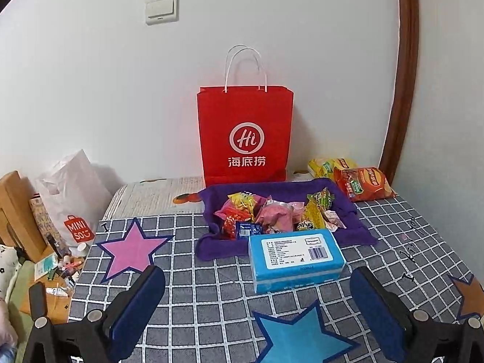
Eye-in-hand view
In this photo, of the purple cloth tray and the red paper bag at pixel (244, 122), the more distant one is the red paper bag.
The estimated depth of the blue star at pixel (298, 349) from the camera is 27.4 cm.
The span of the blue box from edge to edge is 9.8 cm.
